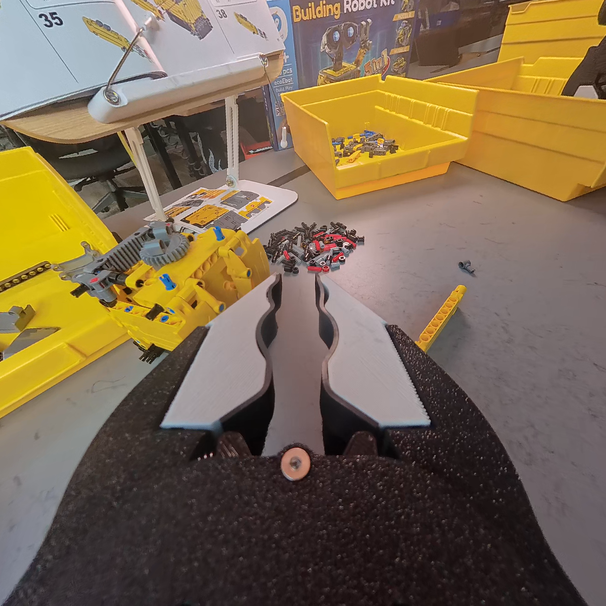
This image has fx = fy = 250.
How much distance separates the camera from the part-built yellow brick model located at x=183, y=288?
0.140 m
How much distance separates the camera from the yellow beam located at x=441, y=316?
0.197 m
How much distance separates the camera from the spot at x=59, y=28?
0.184 m
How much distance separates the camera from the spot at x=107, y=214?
2.114 m
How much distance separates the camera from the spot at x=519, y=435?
0.157 m
